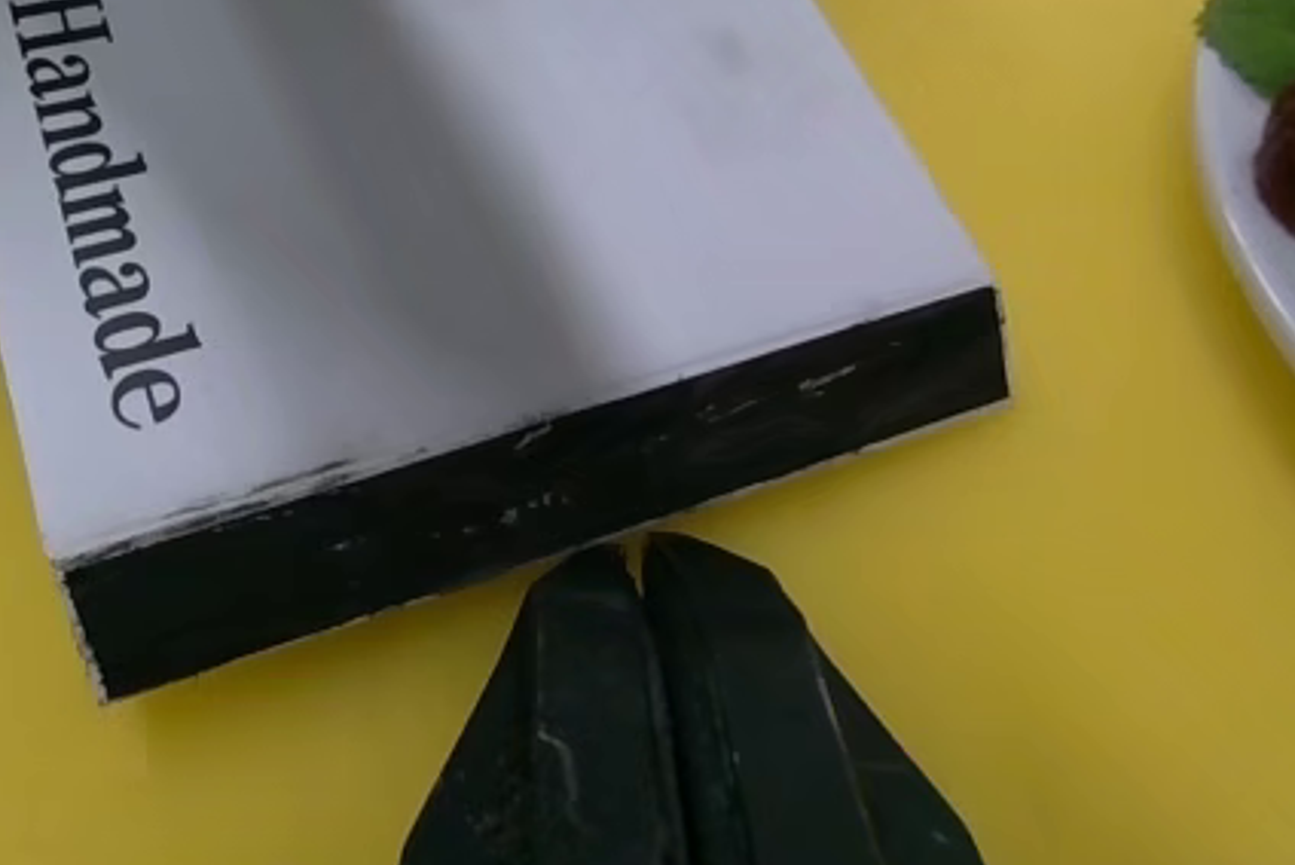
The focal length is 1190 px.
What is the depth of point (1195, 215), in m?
0.12
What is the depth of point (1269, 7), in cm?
11.9
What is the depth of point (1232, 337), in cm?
11.2
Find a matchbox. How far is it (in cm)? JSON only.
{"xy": [444, 242], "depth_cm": 10.3}
